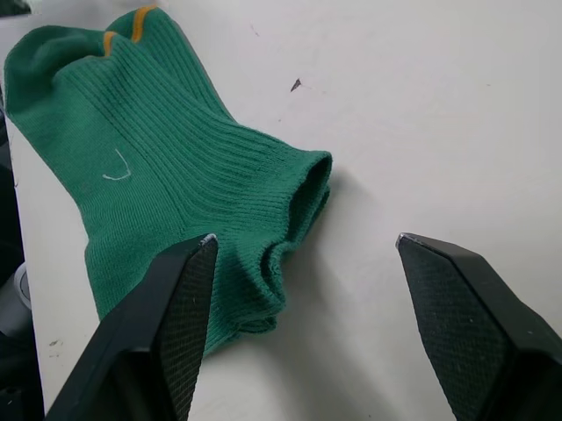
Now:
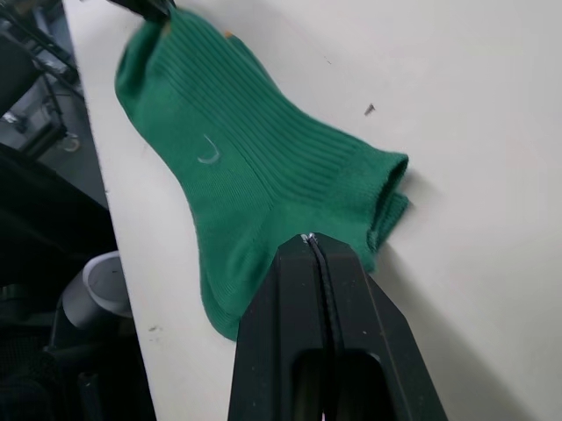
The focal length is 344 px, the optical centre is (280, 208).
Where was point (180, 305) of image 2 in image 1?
[84, 318]
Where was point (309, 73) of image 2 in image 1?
[234, 46]
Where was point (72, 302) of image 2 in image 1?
[4, 309]
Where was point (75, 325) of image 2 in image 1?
[5, 333]
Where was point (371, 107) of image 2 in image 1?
[298, 82]
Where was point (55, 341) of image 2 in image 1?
out of view
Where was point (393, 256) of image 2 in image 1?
[312, 257]
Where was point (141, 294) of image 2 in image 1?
[44, 305]
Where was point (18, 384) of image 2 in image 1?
out of view
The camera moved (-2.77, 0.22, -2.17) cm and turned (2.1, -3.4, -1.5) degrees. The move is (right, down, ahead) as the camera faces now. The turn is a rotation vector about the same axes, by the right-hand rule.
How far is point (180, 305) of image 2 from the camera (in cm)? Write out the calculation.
In image 1: (84, 318)
Lens distortion: small
Without the rotation = (84, 318) rotated by (-2.1, 3.4, 1.5) degrees = (105, 324)
Parallax in x = 105 − 180 = -75 px
Pixels from centre = 105 − 280 = -175 px
Depth = (focal length × move right − pixels from centre × move ahead) ÷ parallax = (344 × (-2.77) − (-175) × (-2.17)) ÷ (-75) = (-952.88 − 379.75) ÷ (-75) = -1332.63 ÷ (-75) = 17.8 cm
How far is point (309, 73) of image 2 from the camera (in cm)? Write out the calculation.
In image 1: (234, 46)
Lens distortion: small
Without the rotation = (234, 46) rotated by (-2.1, 3.4, 1.5) degrees = (259, 61)
Parallax in x = 259 − 309 = -50 px
Pixels from centre = 259 − 280 = -21 px
Depth = (focal length × move right − pixels from centre × move ahead) ÷ parallax = (344 × (-2.77) − (-21) × (-2.17)) ÷ (-50) = (-952.88 − 45.57) ÷ (-50) = -998.45 ÷ (-50) = 20.0 cm
